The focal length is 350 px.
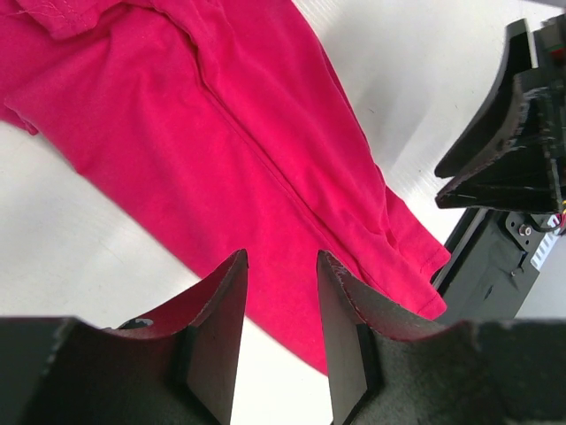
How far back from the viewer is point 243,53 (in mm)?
257

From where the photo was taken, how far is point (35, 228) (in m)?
0.227

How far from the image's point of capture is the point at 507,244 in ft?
1.390

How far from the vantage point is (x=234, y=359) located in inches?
4.60

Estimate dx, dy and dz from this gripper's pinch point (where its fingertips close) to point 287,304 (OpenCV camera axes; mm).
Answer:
(4, 59, 160)

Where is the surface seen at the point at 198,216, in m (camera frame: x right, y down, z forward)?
(-0.066, -0.001, 0.265)

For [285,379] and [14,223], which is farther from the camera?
[285,379]

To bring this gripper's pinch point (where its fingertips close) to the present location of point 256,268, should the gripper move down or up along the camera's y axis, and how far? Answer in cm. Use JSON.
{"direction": "down", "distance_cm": 2.5}

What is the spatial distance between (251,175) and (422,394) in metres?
0.243

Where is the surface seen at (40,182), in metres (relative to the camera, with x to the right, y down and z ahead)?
(-0.160, -0.023, 0.225)

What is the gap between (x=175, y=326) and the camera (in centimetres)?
7.0

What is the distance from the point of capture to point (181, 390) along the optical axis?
0.200ft

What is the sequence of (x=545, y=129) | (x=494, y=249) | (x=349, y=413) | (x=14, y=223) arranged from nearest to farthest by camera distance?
(x=349, y=413)
(x=545, y=129)
(x=14, y=223)
(x=494, y=249)

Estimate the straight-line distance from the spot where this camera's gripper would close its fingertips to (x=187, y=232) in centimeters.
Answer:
13.6

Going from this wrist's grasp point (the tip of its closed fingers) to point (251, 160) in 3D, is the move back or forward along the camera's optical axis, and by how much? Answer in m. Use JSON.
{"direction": "forward", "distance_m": 0.127}

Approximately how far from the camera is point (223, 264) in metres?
0.127

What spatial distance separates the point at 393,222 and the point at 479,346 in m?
0.326

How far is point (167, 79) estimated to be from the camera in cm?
24.1

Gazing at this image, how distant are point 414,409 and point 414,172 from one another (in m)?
0.336

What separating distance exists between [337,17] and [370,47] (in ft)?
0.135

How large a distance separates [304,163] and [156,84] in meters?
0.128

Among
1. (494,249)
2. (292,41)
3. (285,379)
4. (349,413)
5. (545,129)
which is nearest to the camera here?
(349,413)

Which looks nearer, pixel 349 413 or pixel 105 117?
pixel 349 413

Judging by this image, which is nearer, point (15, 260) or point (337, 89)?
point (15, 260)

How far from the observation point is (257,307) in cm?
29.7

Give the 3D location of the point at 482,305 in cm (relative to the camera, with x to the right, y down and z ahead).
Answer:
(24.2, 10.6, 42.1)

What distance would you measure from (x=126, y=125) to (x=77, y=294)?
0.405 feet
